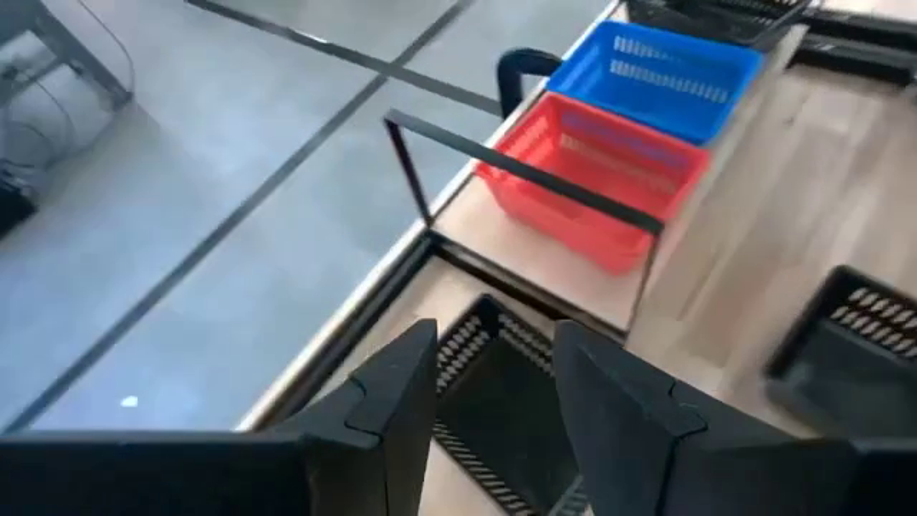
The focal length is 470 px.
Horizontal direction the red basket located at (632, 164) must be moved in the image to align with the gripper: left.
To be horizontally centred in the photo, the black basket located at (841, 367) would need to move left.
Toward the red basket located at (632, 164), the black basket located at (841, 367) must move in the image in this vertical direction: up.
